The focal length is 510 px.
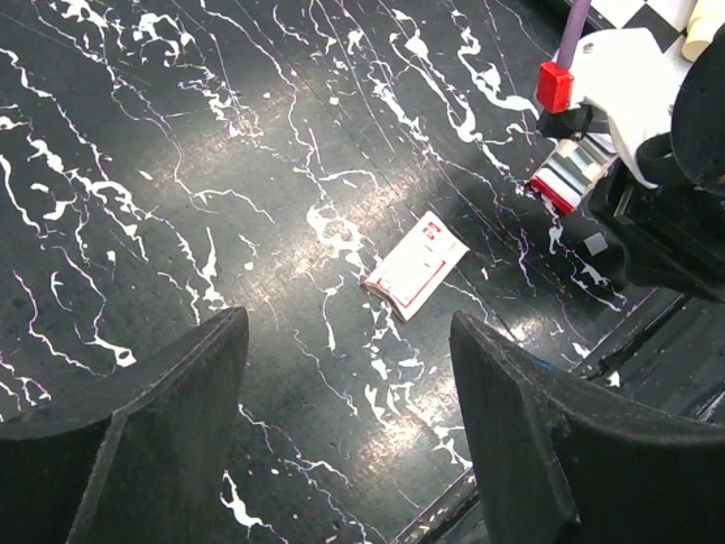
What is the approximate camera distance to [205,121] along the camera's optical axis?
0.358m

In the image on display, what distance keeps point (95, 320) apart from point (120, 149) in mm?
118

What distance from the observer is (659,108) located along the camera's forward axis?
9.52 inches

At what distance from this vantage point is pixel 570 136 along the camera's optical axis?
259 mm

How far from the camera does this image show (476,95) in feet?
1.271

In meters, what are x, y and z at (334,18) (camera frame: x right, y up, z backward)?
(-0.021, 0.193, -0.384)

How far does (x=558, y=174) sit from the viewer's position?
0.377 metres

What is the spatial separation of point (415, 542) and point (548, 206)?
0.817 ft

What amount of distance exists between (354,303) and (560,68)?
18.9cm

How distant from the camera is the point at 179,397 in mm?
92

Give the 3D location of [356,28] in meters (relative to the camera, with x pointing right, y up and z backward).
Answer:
(-0.005, 0.186, -0.385)

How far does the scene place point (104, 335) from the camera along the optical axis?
324 millimetres

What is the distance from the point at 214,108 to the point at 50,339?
7.44 inches

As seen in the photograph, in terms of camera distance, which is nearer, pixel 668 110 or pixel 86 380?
pixel 668 110

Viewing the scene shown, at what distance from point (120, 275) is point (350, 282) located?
15.2 cm

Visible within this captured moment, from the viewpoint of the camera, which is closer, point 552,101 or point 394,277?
point 552,101

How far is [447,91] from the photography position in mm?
385

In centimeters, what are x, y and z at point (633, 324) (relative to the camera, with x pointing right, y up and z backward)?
(19.7, -3.8, -37.3)

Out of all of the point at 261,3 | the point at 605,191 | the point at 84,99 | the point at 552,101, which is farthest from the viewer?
the point at 261,3

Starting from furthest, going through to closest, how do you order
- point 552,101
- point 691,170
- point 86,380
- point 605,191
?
1. point 86,380
2. point 605,191
3. point 552,101
4. point 691,170

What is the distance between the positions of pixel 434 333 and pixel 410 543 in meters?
0.135

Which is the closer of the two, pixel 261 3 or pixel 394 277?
pixel 394 277

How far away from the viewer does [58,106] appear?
13.64 inches
